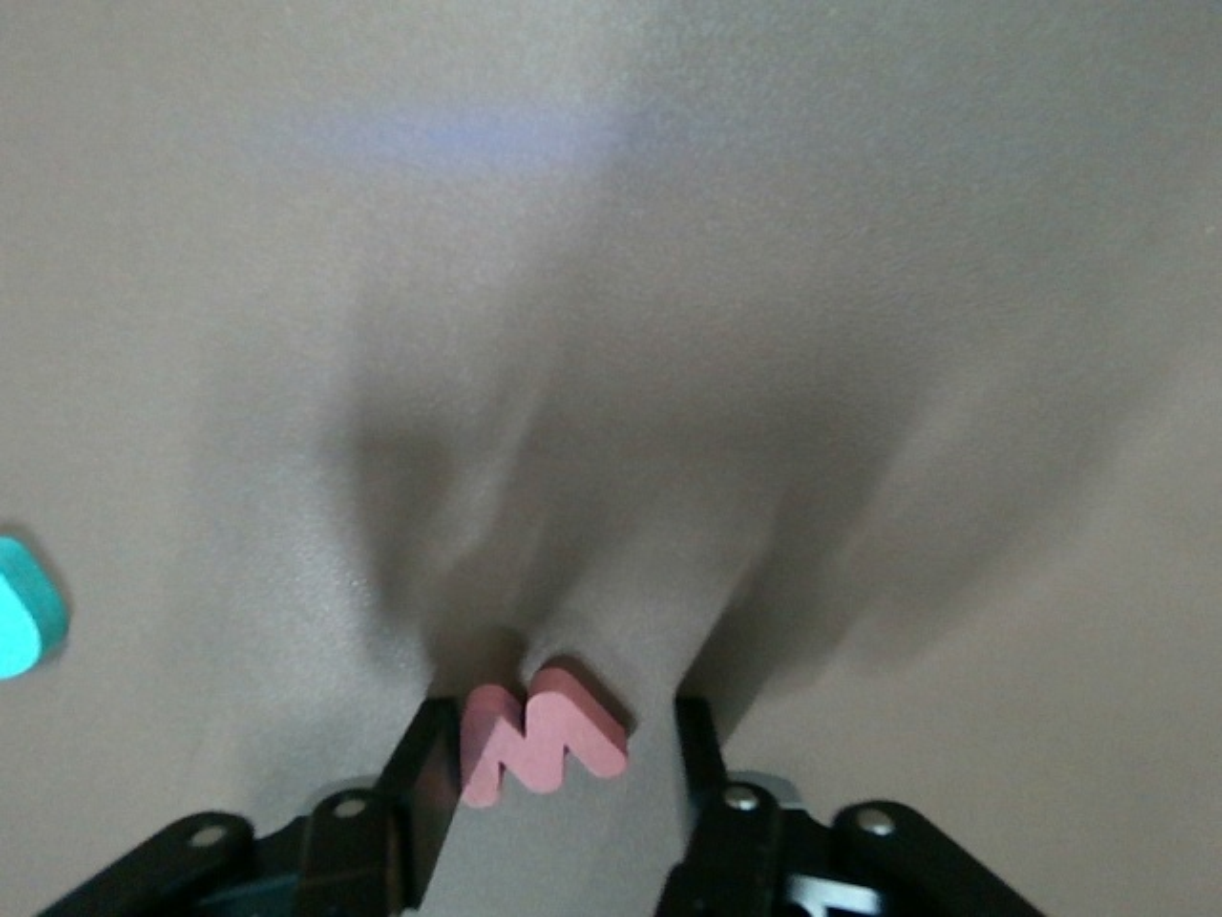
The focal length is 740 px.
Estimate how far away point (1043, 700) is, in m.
0.156
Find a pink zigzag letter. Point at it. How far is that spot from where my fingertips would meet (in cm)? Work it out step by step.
Where the fingertips would meet: pixel (566, 730), depth ~ 16.4 cm
Pink zigzag letter: pixel (566, 721), depth ~ 14.5 cm
Ahead = object depth - fingertip depth = 14.5 - 16.4 = -1.9 cm
Right of the fingertips ~ 0.1 cm
Down from the fingertips ~ -0.9 cm
Total distance = sqrt(ahead**2 + right**2 + down**2) = sqrt((-1.9)**2 + 0.1**2 + (-0.9)**2) = 2.1 cm
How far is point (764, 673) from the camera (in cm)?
15.3
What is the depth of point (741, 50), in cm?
11.4
